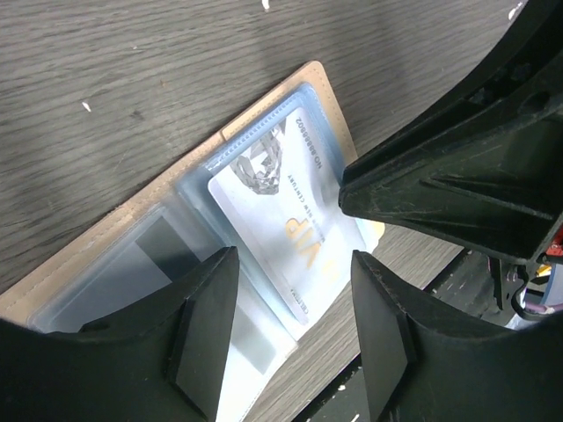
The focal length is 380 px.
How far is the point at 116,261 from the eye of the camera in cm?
13.1

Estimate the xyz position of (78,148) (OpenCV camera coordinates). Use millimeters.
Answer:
(-62, -19, 120)

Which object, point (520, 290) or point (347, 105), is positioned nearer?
point (347, 105)

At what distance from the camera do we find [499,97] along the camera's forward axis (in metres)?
0.145

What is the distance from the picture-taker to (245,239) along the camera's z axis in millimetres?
155

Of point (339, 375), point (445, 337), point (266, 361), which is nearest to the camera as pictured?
point (445, 337)

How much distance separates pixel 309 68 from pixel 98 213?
105 mm

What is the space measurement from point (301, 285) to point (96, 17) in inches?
5.08

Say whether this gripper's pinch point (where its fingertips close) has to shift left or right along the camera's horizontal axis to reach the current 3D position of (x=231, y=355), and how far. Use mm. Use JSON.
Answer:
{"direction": "left", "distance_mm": 24}

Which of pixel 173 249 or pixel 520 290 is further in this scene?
pixel 520 290

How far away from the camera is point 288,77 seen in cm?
16.3

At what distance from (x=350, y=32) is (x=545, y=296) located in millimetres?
402

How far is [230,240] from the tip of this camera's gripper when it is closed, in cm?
2.7

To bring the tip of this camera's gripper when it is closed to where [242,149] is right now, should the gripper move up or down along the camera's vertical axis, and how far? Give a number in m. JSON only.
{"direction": "up", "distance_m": 0.043}

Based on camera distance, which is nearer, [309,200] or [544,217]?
[544,217]

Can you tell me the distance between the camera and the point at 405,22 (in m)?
0.206

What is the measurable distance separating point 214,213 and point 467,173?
0.099 m

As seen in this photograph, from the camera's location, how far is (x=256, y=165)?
0.154 metres

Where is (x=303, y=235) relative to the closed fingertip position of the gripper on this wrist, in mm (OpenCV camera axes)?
(6, -8, 23)

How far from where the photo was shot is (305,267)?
177 millimetres

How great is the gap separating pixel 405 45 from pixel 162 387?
0.679 feet

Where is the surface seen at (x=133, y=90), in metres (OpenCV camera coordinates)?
(-0.049, -0.039, 0.127)

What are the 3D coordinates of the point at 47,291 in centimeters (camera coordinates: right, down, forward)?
(-7.2, 2.5, 12.0)

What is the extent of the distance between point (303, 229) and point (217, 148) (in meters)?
0.053

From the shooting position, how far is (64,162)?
11.8 cm

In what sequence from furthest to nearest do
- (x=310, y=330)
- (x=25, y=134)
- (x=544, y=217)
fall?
(x=310, y=330) → (x=544, y=217) → (x=25, y=134)

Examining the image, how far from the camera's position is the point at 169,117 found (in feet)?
0.444
